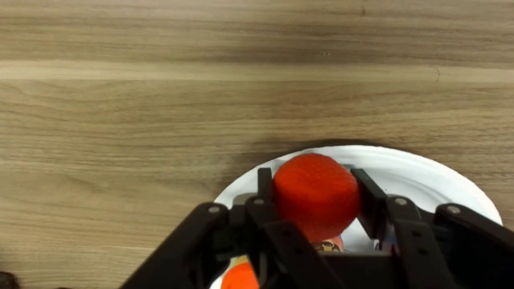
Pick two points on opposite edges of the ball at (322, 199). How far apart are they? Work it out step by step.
Real span ≈ 4.4 cm
Endpoints: (283, 164), (349, 224)
Apparent span = sqrt((349 - 283)^2 + (224 - 164)^2) = 89 px
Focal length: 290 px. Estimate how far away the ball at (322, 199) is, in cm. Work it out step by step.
Depth = focal length * real span / apparent span = 290 * 4.4 / 89 = 14.3 cm
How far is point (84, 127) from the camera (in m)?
0.204
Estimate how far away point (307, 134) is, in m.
0.190
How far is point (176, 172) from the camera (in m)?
0.216
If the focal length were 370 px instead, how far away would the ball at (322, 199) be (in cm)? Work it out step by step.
Depth = focal length * real span / apparent span = 370 * 4.4 / 89 = 18.3 cm
